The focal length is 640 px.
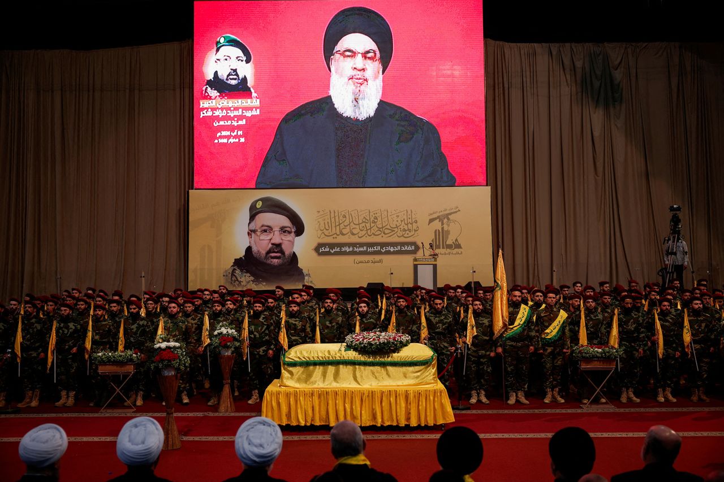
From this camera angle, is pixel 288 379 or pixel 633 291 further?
pixel 633 291

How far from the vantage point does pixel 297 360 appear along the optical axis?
7.92 m

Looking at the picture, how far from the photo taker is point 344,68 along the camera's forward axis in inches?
656

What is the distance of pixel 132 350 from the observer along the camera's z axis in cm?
940

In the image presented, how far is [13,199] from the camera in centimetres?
1766

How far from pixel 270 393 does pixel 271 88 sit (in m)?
10.5

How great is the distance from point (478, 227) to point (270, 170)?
5.47 meters

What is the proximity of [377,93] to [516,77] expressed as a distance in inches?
157

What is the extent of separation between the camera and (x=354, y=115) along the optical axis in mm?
16609

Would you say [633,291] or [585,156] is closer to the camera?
[633,291]

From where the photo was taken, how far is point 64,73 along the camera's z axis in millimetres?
17781

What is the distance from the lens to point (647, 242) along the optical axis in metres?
17.3

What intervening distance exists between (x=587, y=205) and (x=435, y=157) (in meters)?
4.50

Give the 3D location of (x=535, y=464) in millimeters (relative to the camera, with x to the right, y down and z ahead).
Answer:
(1729, 2226, 6363)

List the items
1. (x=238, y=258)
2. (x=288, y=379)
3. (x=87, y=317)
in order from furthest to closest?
(x=238, y=258) > (x=87, y=317) > (x=288, y=379)

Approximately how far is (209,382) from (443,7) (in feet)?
36.5

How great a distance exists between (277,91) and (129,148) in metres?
4.52

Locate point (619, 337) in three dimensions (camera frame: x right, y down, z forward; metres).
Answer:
(4.01, 1.50, 9.97)

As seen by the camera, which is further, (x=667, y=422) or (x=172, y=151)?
(x=172, y=151)

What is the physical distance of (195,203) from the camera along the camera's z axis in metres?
15.9

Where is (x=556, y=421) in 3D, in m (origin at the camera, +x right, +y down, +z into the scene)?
(2.53, 2.34, 8.31)

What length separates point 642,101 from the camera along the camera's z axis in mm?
17500

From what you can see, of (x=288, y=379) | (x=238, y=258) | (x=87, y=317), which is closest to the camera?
(x=288, y=379)
